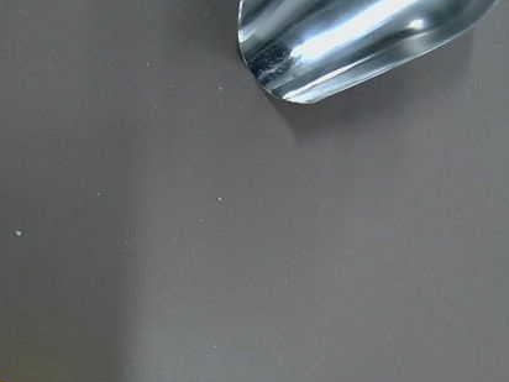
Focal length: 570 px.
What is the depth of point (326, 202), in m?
0.34
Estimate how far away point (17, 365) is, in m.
0.34
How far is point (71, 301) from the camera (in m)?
0.34
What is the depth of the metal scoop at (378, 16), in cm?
29.6
